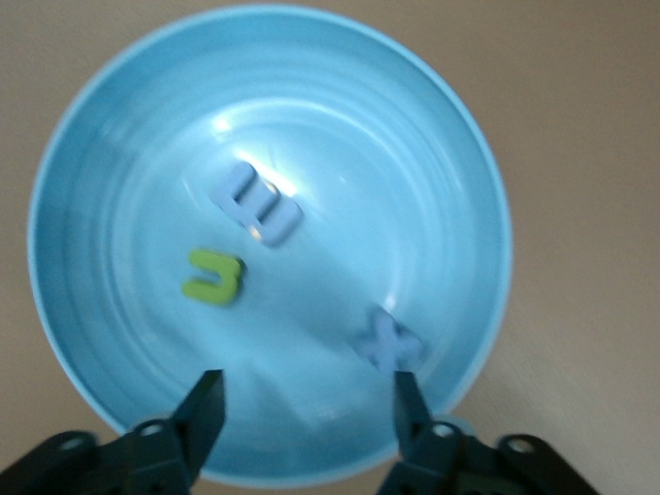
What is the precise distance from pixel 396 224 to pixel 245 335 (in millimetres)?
86

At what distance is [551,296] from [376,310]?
0.087 m

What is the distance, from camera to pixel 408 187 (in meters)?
0.179

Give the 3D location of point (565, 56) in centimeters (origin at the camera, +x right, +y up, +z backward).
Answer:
(11.0, 9.2, -18.7)

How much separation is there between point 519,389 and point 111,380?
191 millimetres

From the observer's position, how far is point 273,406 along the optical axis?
184 mm

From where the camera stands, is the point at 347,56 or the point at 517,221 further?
the point at 517,221

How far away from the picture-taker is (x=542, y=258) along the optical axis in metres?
0.193

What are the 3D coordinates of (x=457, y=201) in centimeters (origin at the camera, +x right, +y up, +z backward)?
(5.4, 2.2, -17.4)

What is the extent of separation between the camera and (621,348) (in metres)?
0.197

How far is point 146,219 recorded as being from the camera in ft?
0.587

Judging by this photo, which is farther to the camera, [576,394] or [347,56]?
[576,394]

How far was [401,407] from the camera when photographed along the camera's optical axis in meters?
0.136

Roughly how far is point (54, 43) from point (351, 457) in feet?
0.750

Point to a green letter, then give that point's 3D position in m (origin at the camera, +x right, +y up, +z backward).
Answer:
[229,281], at (-0.046, -0.013, -0.178)

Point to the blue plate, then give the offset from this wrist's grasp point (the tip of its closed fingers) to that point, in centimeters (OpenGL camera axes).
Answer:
(124, 155), offset (-8.0, 10.4, -0.7)

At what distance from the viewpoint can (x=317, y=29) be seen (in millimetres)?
162

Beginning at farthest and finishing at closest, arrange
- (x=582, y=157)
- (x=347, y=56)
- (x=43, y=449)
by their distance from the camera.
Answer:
(x=582, y=157) → (x=347, y=56) → (x=43, y=449)

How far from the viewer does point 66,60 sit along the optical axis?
181 millimetres
